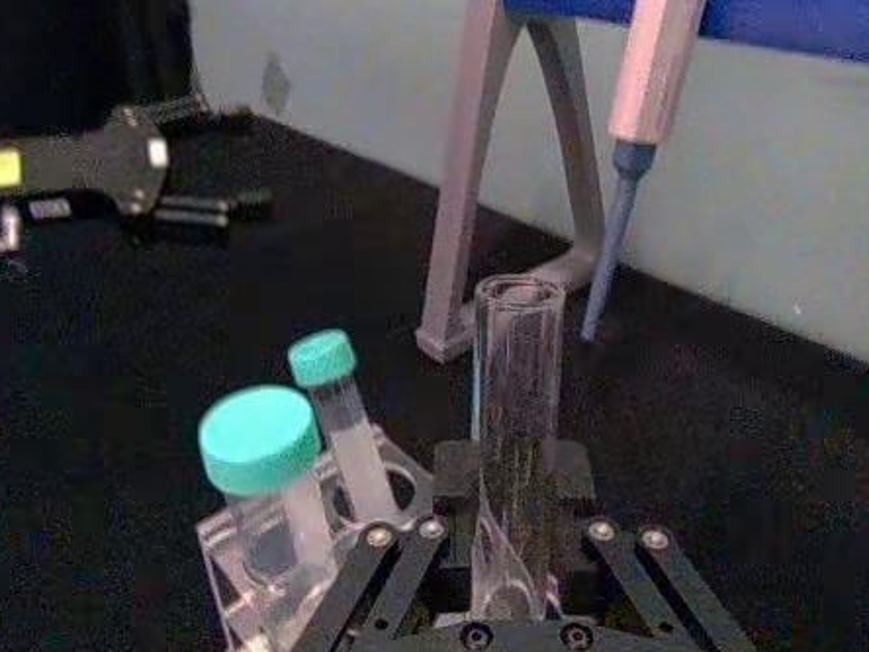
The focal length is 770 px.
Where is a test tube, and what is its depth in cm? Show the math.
Pixel: (521, 517)
Edge pixels: (480, 447), (552, 449)
Apparent size = √((552 - 480)² + (449 - 447)²) = 72 px
Actual size ≈ 1.3 cm
Distance = focal length × actual size / apparent size = 770 × 1.3 / 72 = 13.9 cm
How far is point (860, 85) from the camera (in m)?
0.417
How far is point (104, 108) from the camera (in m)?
1.009
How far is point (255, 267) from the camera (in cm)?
59.4
